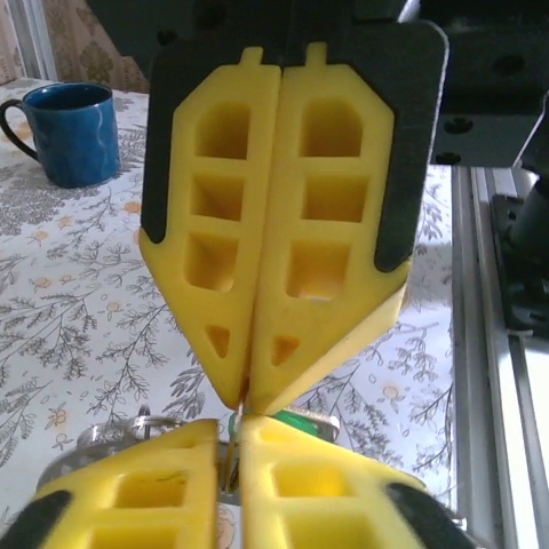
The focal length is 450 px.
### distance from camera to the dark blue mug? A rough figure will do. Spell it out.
four hundred thirty millimetres

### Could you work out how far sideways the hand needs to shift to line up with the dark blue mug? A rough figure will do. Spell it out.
left by one hundred forty-five millimetres

